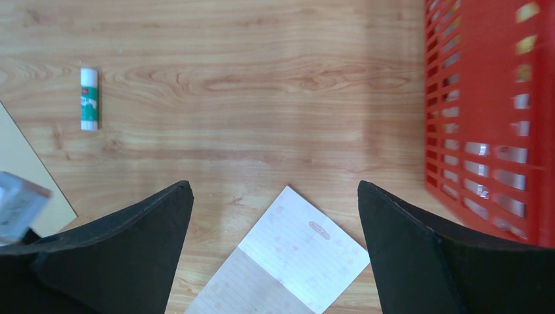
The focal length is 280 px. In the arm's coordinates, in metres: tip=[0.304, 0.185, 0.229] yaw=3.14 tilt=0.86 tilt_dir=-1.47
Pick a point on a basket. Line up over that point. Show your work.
Basket: at (490, 36)
Going straight down, the gripper lands at: (293, 165)
Offset right in the picture ≈ 0.143 m
Offset up in the picture ≈ 0.094 m
Picture right, in the arm's axes = (cos(yaw), sin(yaw)) = (cos(3.14), sin(3.14)) = (-1.000, 0.002)
Picture up, in the arm's axes = (-sin(yaw), cos(yaw)) = (-0.002, -1.000)
Move = offset right × picture right + offset up × picture up = 0.143 × (-1.000, 0.002) + 0.094 × (-0.002, -1.000) = (-0.143, -0.094) m
Target = tip + move = (0.304, 0.185) + (-0.143, -0.094) = (0.161, 0.091) m
Distance to move = √((-0.143)² + (-0.094)²) = 0.171 m
Lined up already (within 0.02 m)? 0.171 ≥ 0.02, so no
